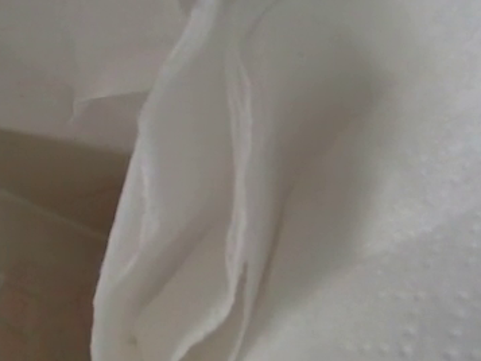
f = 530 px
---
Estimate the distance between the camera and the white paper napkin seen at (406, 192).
6.5 cm
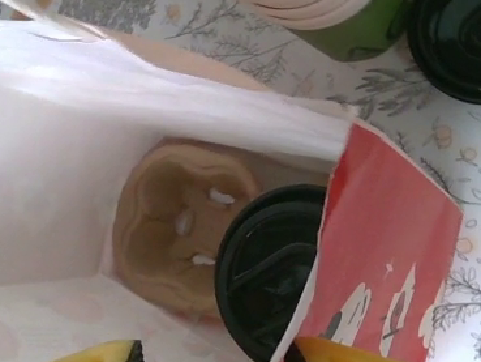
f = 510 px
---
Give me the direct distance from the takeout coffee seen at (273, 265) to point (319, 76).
17.8 cm
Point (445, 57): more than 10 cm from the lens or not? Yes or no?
yes
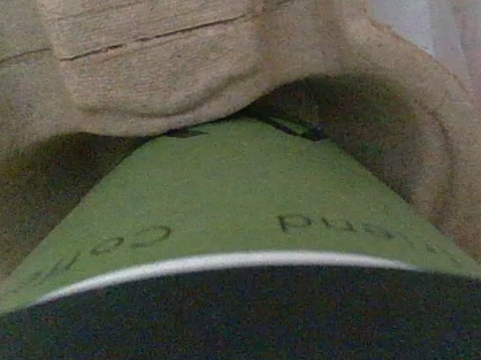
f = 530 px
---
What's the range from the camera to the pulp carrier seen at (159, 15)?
8.7 cm
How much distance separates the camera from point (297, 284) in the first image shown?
6.6 cm
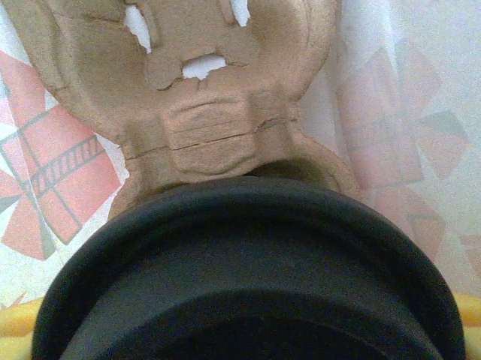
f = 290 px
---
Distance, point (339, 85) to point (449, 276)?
12.9 cm
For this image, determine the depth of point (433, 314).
6.8 cm
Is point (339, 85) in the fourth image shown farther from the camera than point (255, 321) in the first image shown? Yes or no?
yes
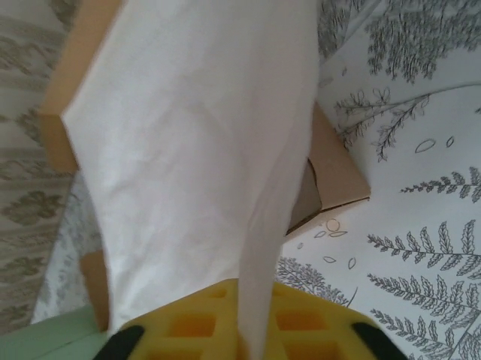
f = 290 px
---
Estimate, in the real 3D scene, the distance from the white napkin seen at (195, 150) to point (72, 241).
28.8 cm
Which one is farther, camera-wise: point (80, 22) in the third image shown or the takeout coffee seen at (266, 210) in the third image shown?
point (80, 22) in the third image shown
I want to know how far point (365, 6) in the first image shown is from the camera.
7.1 cm
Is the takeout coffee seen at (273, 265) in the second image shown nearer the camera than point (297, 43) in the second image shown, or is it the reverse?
the takeout coffee seen at (273, 265) in the second image shown
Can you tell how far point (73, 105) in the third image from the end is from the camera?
9.6 cm
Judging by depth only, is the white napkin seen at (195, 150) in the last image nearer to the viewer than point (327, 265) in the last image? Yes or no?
no
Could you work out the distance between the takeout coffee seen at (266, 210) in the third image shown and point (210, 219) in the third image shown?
0.7 cm
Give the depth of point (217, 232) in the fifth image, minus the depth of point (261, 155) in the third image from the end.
9.9 cm
